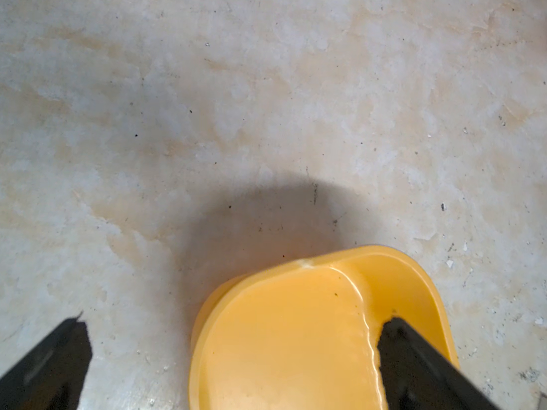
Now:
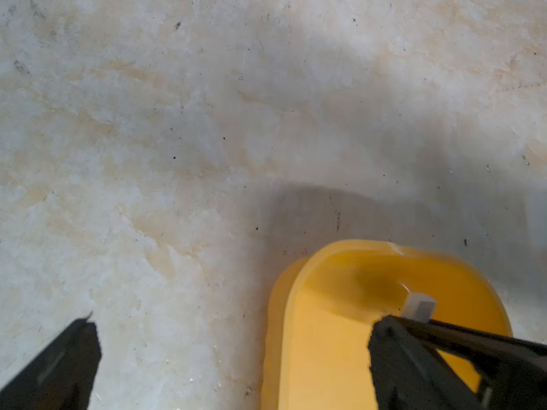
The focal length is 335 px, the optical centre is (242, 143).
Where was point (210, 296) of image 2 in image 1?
[182, 281]
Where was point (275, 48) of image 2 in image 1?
[244, 9]
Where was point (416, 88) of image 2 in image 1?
[395, 49]
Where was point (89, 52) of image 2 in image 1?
[30, 19]
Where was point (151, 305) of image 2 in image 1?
[117, 296]
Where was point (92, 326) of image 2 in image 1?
on the gripper
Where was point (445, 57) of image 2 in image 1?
[424, 16]
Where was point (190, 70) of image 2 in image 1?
[149, 37]
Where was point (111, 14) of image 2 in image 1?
out of view
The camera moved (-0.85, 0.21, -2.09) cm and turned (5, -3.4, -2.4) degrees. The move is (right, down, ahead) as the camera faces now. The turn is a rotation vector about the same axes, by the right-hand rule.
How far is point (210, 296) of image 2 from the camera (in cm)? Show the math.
In image 1: (182, 281)
Lens distortion: small, but non-square pixels can throw off triangulation
Depth by eye ≈ 24.5 cm
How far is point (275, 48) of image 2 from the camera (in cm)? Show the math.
In image 1: (244, 9)
Lens distortion: small, but non-square pixels can throw off triangulation
Depth by eye ≈ 31.7 cm
